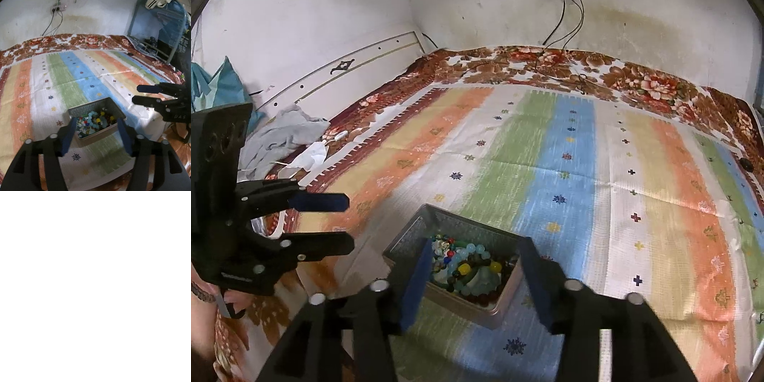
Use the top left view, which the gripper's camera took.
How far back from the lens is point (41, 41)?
0.75 m
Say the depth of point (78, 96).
0.36 m
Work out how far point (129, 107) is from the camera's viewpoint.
0.35 m
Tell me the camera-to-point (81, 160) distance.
0.19 m
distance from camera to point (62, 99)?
0.33 m
